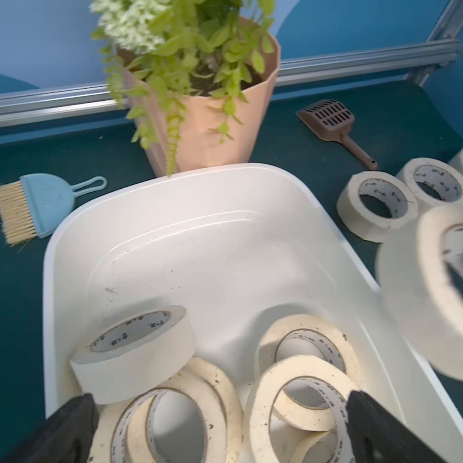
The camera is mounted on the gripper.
Are you pointing at the masking tape roll at 140,351 closely enough that the miss is under 50mm? Yes or no? No.
How far are you from the small blue brush at 34,201? Measure from the fingertips. In mm, please. I'd put it at 418mm.
Compute the distance along the gripper's forward axis from the finger tips to the masking tape roll at 140,351. In mm, please. 91mm more.
